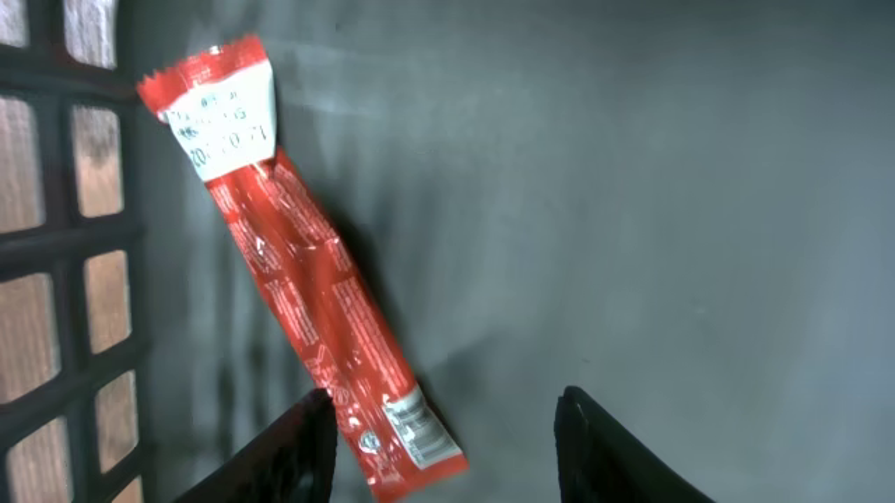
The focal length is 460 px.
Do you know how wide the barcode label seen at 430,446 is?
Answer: 1.3 cm.
